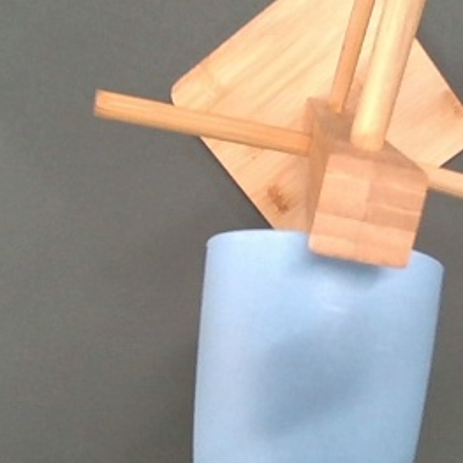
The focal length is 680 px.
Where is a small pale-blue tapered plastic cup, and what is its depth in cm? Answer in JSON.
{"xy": [314, 342], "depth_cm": 18.5}
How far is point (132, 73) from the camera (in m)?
0.49
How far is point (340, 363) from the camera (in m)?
0.19
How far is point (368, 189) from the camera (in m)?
0.16
